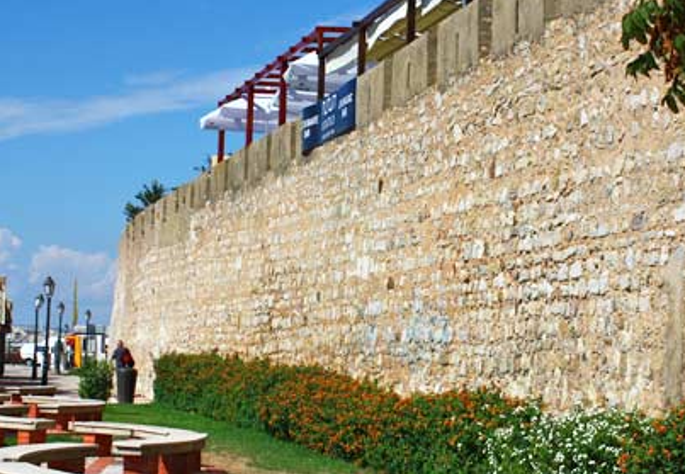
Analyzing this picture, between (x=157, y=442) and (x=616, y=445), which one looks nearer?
(x=616, y=445)

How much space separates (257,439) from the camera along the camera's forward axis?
603 inches

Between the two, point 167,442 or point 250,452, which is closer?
point 167,442

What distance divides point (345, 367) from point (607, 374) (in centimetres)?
622

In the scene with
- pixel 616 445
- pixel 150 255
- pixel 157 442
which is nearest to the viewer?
pixel 616 445

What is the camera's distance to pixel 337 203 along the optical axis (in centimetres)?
1653

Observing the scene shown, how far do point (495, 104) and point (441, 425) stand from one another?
9.82 ft

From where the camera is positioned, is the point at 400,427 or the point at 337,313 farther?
the point at 337,313

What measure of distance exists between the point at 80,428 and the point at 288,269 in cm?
604

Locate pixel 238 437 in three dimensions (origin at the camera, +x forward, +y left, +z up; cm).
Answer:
(1549, 118, -229)

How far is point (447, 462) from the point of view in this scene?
34.5 feet

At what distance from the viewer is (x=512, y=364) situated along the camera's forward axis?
11.3 meters

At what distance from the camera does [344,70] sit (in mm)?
20196

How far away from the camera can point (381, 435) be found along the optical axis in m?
12.0

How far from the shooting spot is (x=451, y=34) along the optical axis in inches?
522

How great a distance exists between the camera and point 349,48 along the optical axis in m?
18.7

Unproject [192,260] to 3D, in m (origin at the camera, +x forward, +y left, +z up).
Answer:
(24.26, 2.68, -0.43)

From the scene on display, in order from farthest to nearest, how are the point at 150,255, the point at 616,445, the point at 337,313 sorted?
the point at 150,255, the point at 337,313, the point at 616,445

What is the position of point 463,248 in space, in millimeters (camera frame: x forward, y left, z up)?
(12533, -1114, -110)

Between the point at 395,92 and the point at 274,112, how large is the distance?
11520 mm

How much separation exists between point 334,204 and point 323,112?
144cm

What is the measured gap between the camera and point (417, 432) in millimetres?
11292

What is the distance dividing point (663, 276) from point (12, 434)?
8.81 meters
